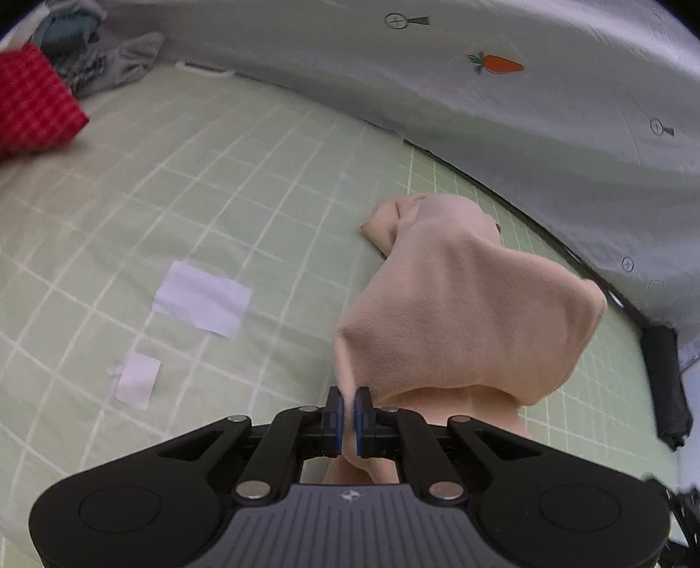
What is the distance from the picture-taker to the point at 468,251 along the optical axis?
0.547ft

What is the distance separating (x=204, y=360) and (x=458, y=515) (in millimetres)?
163

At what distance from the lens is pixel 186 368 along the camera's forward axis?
168 millimetres

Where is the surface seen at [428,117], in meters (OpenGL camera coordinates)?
(0.113, 0.281, -0.388)

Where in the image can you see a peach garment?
[460, 306]

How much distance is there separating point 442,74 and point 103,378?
47.9cm

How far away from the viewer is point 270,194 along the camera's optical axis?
0.864 ft

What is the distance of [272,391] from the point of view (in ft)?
0.604

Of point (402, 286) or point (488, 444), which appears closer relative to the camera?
point (488, 444)

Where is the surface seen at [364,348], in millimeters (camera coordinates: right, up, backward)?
(8, -16, -161)

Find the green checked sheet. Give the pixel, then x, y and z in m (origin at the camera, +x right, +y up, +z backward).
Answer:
(218, 196), at (-0.107, 0.098, -0.239)

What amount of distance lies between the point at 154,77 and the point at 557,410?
654mm

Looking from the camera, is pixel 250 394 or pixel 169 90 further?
pixel 169 90

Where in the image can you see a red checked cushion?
[31, 101]

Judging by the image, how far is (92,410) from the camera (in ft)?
0.430

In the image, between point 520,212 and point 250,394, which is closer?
point 250,394

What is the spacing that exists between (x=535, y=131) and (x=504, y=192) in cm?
12.5

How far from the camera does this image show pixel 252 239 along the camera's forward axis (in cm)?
23.2

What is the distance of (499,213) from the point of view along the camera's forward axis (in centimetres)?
45.1

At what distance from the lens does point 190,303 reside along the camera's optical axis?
187 mm
